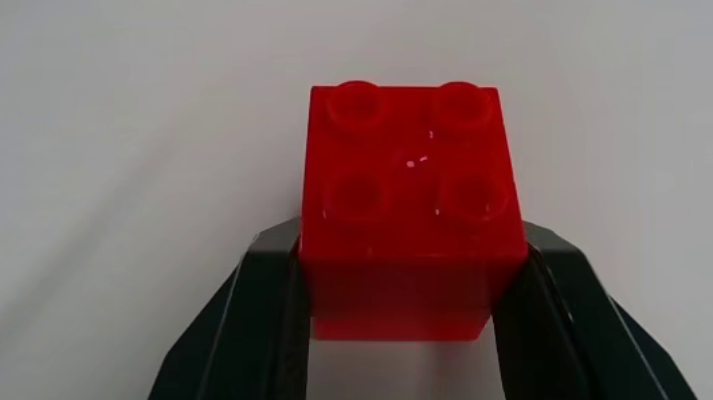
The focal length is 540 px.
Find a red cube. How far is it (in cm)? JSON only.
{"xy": [415, 244], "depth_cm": 7.3}
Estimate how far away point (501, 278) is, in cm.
7.7
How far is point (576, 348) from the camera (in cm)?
6.1
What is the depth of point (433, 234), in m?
0.073
